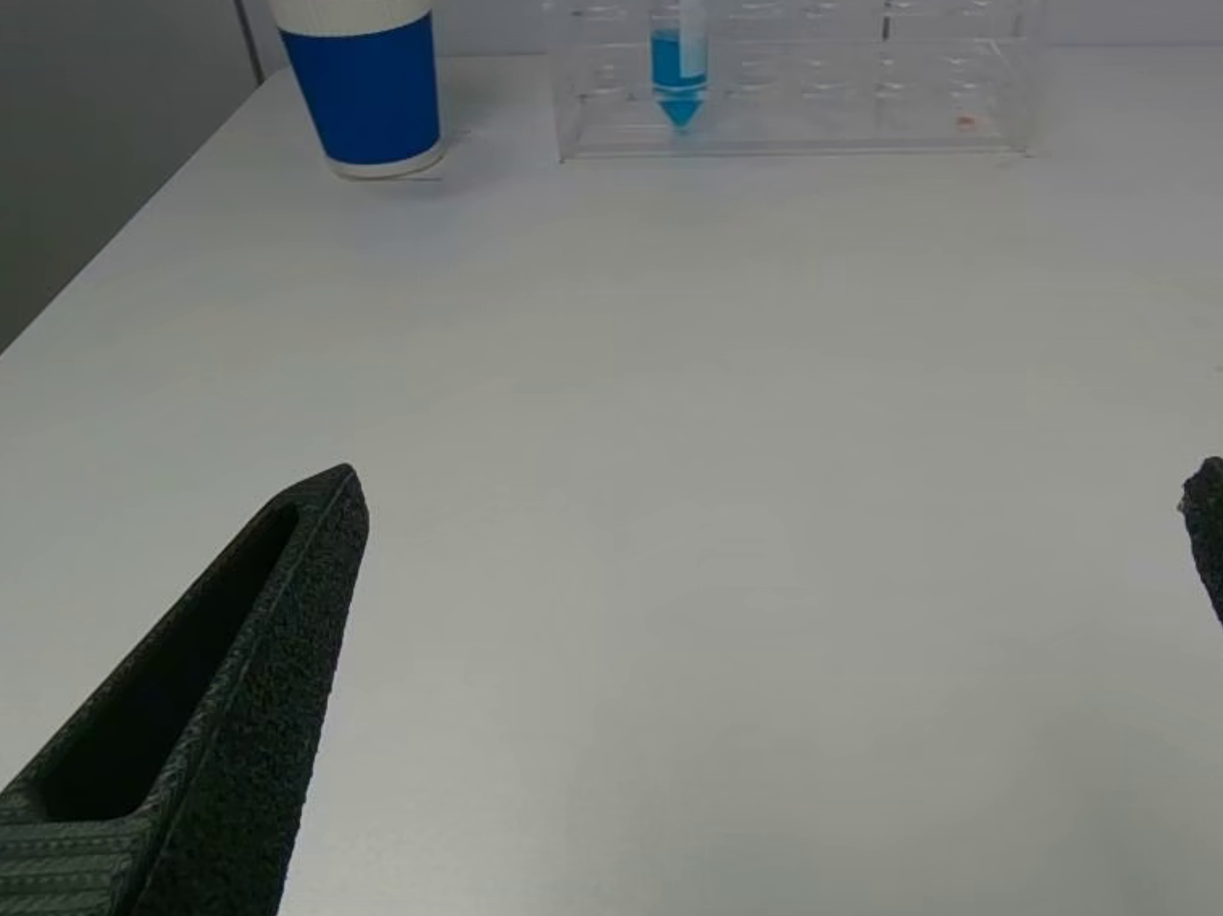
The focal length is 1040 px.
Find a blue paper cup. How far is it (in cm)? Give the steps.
Pixel: (354, 18)
Edges: (294, 70), (433, 59)
Size in pixels = √((433 − 294)² + (70 − 59)²) = 139 px
True size ≈ 6.4 cm
Distance from the camera = focal length × true size / size in pixels = 1040 × 6.4 / 139 = 47.9 cm
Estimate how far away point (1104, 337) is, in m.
0.393
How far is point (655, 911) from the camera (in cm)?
22.8
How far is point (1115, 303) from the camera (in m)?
0.412
